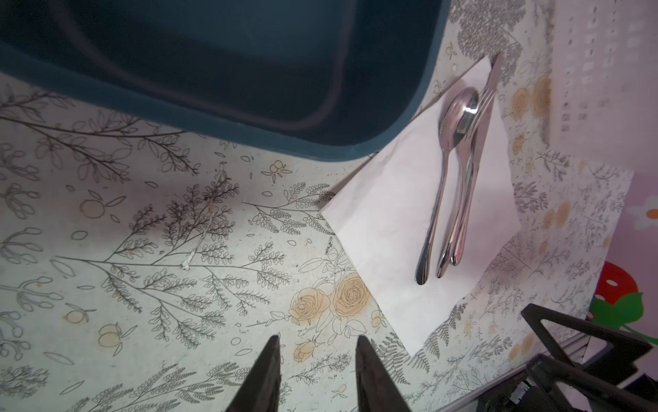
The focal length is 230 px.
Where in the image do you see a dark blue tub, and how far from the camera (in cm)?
(249,71), 12.7 cm

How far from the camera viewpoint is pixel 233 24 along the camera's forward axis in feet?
0.392

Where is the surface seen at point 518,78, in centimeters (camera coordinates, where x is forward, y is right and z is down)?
(22.8, 19.7, -12.7)

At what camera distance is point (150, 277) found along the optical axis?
13.1cm

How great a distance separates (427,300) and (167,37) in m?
0.275

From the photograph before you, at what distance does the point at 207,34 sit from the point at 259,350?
0.186 metres

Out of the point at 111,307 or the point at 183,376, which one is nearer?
the point at 111,307

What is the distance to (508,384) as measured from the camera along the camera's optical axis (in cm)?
36.3

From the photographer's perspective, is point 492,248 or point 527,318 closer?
point 527,318

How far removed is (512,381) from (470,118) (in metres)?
0.413

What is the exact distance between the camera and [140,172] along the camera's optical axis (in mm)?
119

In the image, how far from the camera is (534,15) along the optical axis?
21.8cm

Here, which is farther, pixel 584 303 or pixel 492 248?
pixel 584 303

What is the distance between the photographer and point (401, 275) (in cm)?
21.0

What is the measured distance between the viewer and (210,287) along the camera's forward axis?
0.146 metres

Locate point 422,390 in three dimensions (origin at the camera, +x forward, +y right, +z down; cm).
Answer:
(27.5, 12.4, 19.5)

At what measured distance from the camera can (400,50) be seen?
0.373ft

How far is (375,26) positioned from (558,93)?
0.793ft
